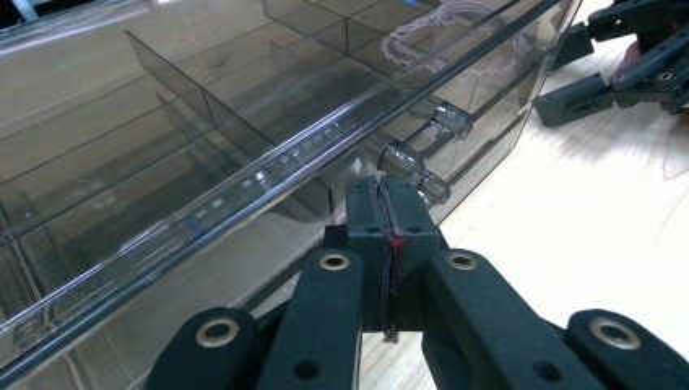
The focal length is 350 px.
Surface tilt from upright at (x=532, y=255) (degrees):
90
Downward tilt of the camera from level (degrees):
51
